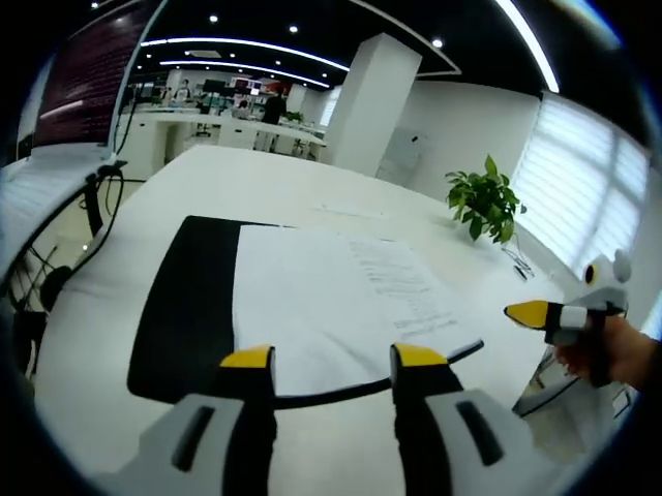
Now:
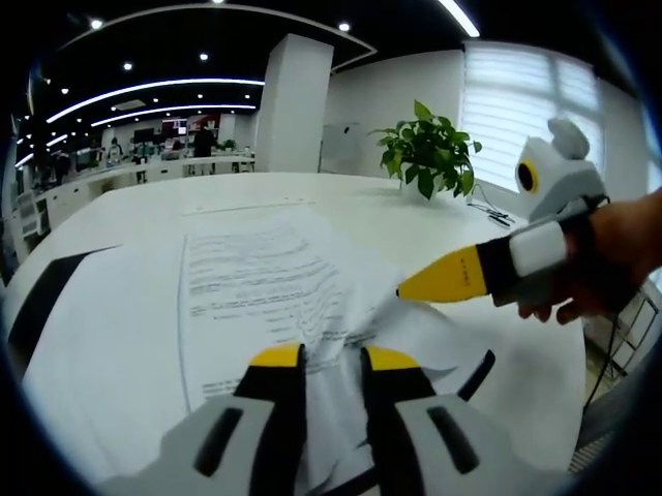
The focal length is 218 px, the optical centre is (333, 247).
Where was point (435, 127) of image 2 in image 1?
[497, 185]
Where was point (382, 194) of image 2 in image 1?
[440, 224]
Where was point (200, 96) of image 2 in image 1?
[278, 62]
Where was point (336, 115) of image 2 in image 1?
[407, 120]
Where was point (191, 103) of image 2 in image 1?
[267, 67]
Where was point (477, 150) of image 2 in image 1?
[522, 211]
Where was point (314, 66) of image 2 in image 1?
[401, 72]
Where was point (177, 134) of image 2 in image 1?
[247, 93]
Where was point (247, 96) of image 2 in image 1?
[325, 75]
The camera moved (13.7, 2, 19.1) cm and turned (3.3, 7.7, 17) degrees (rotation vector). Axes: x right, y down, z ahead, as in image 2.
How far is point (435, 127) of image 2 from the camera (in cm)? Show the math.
In image 1: (497, 185)
Lens distortion: too large to triangulate
Depth ~ 61.9 cm
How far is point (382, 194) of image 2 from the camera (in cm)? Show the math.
In image 1: (440, 224)
Lens distortion: too large to triangulate
Depth ~ 71.9 cm
